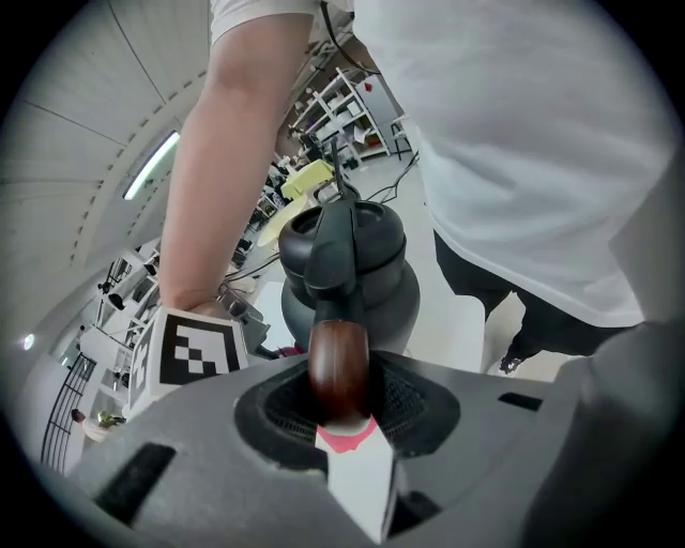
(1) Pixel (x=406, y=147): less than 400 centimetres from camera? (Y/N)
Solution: Y
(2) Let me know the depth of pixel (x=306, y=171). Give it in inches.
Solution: 85.1 inches.
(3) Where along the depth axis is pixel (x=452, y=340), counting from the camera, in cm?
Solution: Depth: 19.5 centimetres.
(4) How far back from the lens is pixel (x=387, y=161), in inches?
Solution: Somewhere near 111.7 inches.
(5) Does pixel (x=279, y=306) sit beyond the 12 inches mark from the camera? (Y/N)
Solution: Y
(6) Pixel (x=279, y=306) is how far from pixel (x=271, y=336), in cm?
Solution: It's about 10.1 centimetres.
